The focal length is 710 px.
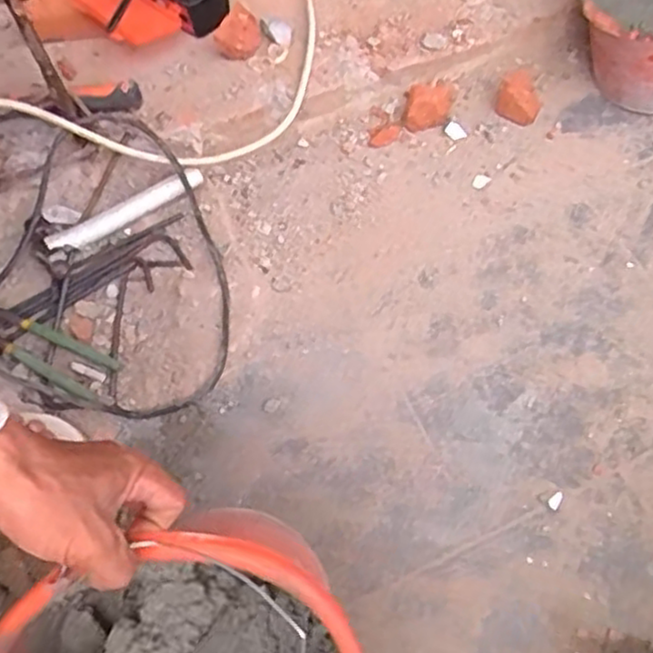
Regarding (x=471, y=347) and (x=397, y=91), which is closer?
(x=471, y=347)

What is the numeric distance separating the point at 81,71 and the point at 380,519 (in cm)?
75.2

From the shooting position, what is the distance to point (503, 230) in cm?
88.4

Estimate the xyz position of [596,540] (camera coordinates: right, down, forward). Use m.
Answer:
(0.265, 0.210, 0.688)

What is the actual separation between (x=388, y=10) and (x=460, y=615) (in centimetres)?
81.8

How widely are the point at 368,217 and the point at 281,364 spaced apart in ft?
0.77

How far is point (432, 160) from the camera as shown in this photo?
37.81 inches

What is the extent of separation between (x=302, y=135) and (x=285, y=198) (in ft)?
0.38

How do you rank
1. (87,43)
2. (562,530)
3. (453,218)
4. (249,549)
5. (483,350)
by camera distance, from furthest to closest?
(87,43)
(453,218)
(483,350)
(562,530)
(249,549)

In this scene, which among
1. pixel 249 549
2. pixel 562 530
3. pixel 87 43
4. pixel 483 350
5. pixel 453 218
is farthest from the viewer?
pixel 87 43

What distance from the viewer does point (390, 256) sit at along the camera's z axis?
2.860 ft

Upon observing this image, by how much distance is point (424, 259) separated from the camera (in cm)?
87.1

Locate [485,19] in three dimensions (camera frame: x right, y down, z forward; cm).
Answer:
(23.3, -45.0, 100.9)

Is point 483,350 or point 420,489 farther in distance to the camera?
point 483,350

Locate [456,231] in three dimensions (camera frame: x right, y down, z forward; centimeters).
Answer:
(16.7, -12.2, 89.5)

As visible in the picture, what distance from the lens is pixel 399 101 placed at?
3.269 ft

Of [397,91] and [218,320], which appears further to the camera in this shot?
[397,91]

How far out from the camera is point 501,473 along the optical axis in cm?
72.8

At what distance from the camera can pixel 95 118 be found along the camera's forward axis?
0.90 meters

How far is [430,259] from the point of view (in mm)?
869

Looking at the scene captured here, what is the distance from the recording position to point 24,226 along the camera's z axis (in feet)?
2.95

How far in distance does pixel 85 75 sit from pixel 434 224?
21.41 inches

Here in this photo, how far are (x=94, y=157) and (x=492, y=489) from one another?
24.95 inches
